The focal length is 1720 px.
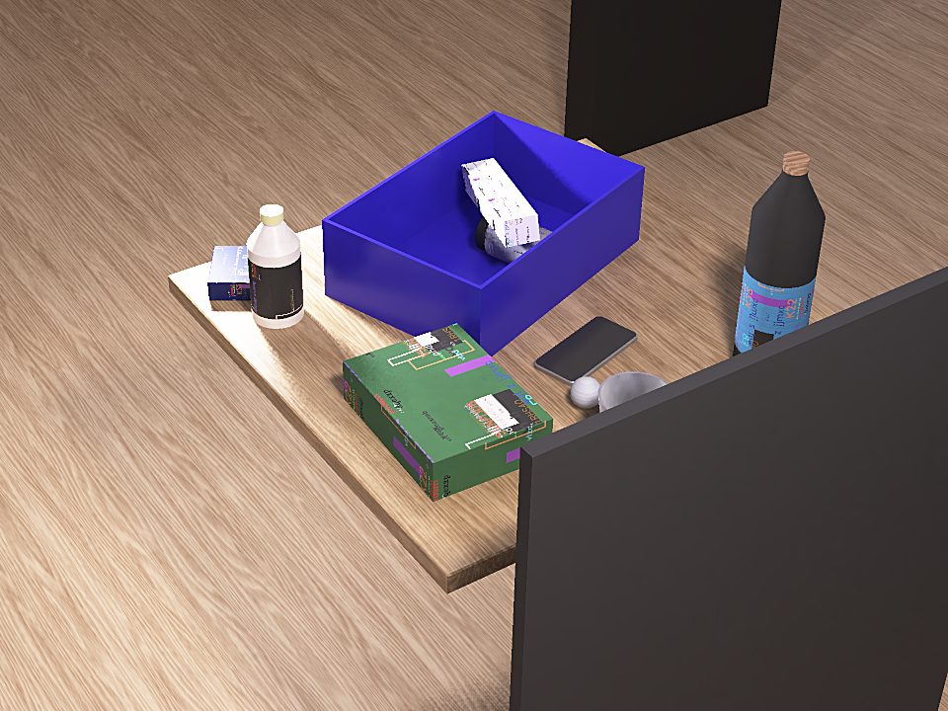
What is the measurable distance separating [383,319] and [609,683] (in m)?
0.619

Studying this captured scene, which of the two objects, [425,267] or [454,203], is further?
[454,203]

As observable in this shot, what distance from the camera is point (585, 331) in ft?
7.384

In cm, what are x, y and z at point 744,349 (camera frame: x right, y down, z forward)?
(33.9, -0.8, 215.6)

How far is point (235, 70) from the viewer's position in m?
4.381

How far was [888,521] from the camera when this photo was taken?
6.762 feet

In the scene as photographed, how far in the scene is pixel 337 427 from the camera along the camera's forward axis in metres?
2.096

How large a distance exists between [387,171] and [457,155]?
155.3 centimetres

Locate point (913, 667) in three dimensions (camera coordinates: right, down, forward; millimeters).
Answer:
(590, 418, 2305)

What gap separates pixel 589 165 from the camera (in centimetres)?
242.8

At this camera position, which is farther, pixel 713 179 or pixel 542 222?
pixel 713 179

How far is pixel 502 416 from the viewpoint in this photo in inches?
79.62

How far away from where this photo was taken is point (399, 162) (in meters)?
4.023

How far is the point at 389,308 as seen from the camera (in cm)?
225.3

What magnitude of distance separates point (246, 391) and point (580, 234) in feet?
3.934

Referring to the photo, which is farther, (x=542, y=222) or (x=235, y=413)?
(x=235, y=413)

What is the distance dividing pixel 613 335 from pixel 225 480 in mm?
1095
